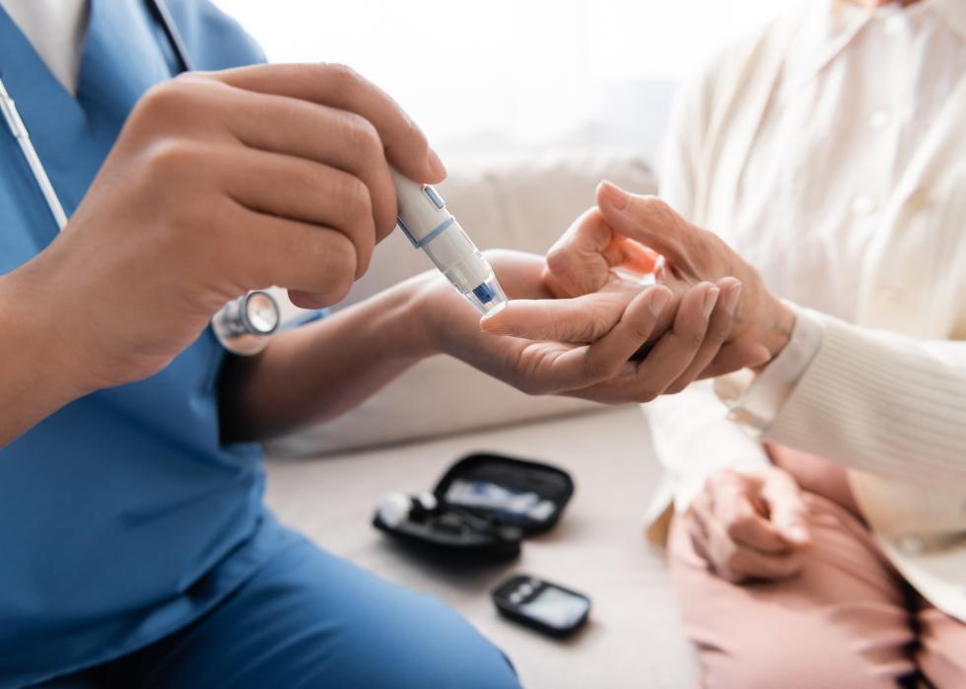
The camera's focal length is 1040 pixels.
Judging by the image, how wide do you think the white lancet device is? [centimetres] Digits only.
1.6
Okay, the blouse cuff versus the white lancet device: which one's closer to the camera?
white lancet device
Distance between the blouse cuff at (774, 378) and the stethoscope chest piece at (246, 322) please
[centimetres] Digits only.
26.6
